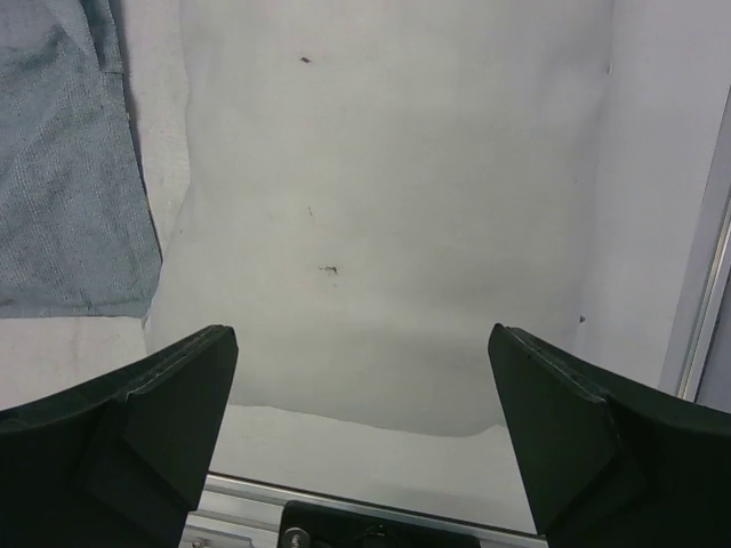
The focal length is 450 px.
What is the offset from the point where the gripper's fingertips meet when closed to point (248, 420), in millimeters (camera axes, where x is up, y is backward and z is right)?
(-126, -289, -109)

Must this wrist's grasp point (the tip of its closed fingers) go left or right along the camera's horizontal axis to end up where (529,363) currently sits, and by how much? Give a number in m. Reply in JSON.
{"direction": "right", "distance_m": 0.046}

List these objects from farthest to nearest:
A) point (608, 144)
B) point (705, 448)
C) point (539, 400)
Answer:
point (608, 144) → point (539, 400) → point (705, 448)

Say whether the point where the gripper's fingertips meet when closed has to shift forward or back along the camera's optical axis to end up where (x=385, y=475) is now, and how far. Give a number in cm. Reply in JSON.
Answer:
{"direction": "forward", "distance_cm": 28.5}

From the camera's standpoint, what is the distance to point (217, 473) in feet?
1.46

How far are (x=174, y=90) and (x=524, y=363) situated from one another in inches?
16.05

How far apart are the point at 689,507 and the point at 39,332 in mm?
533

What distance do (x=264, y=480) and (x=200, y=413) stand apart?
37.0 centimetres

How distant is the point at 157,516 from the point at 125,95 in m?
0.42

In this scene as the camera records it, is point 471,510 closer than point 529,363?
No

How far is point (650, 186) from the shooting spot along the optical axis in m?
0.39

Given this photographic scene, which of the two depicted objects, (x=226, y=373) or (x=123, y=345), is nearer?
(x=226, y=373)

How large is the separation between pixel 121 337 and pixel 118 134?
7.63 inches

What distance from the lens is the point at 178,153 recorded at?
1.365 ft

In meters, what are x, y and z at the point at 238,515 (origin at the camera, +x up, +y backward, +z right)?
(-0.246, -0.451, -0.126)

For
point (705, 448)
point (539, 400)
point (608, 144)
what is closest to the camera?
point (705, 448)

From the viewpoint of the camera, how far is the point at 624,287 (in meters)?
0.40

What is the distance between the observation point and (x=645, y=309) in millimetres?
401

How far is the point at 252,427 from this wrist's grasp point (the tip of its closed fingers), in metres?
0.34

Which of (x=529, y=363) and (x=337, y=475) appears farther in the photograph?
(x=337, y=475)

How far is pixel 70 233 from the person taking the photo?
1.369ft

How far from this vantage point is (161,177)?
1.378ft

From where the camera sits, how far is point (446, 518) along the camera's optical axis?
0.43 metres

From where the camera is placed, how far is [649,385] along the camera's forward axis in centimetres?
40.8

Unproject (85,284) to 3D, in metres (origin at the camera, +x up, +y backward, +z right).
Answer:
(-0.012, -0.428, -0.267)

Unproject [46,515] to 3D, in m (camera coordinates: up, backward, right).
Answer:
(-0.035, -0.065, -0.046)

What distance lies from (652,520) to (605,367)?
0.39 meters
